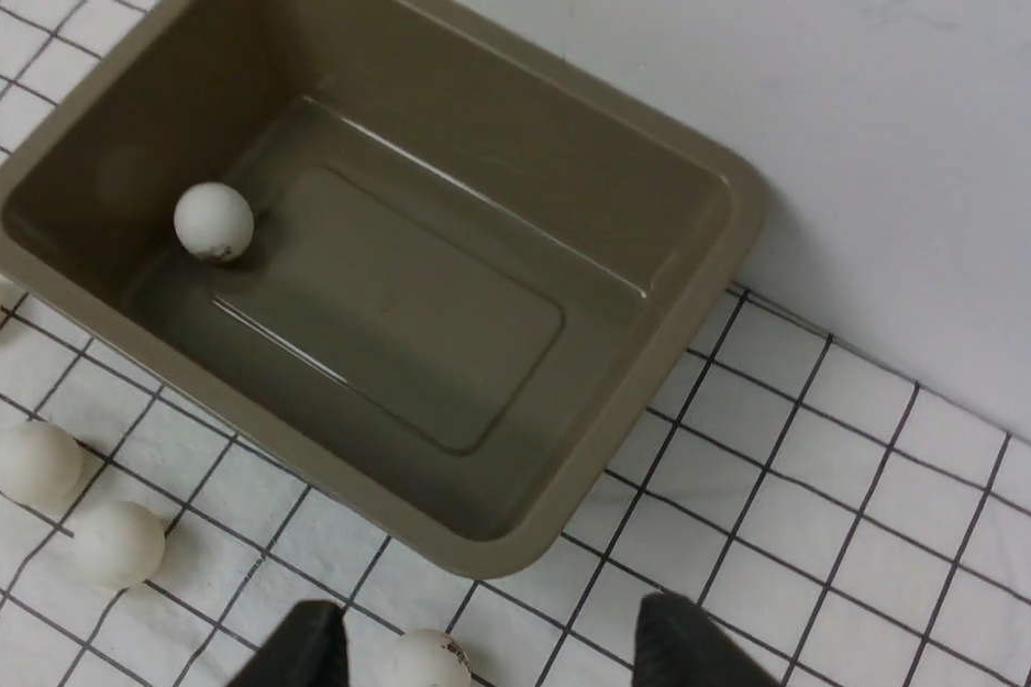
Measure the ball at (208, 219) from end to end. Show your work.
Physical size ~ 4.1 cm
Edges: (177, 203), (250, 240)
Apparent size = sqrt((250 - 177)**2 + (240 - 203)**2) = 82 px
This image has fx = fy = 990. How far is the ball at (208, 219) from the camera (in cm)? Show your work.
Distance = focal length * physical size / apparent size = 990 * 4.1 / 82 = 49.5 cm
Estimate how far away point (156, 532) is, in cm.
46.6
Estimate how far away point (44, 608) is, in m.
0.47
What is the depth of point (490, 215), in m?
0.55
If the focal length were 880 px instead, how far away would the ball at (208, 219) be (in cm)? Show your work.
Distance = focal length * physical size / apparent size = 880 * 4.1 / 82 = 44.0 cm
